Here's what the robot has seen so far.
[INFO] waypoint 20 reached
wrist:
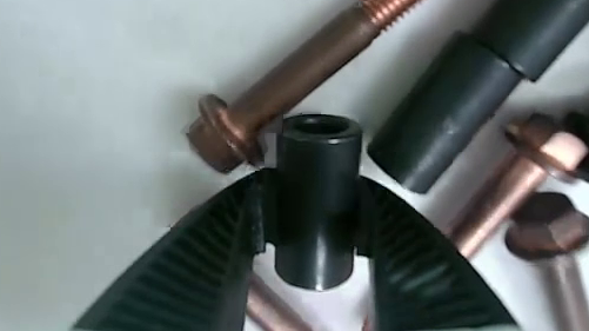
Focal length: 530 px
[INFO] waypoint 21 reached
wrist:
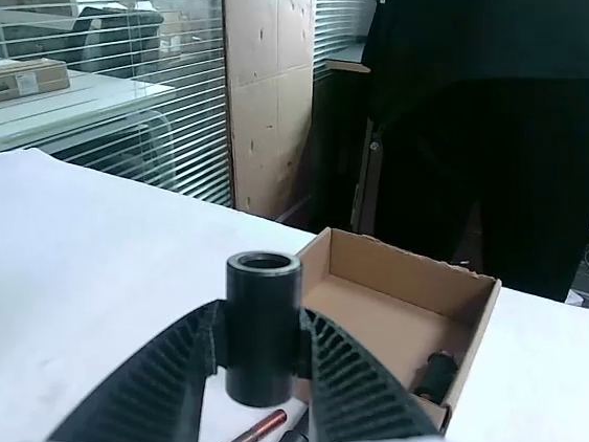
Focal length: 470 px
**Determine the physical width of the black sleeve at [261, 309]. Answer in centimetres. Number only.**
1.9

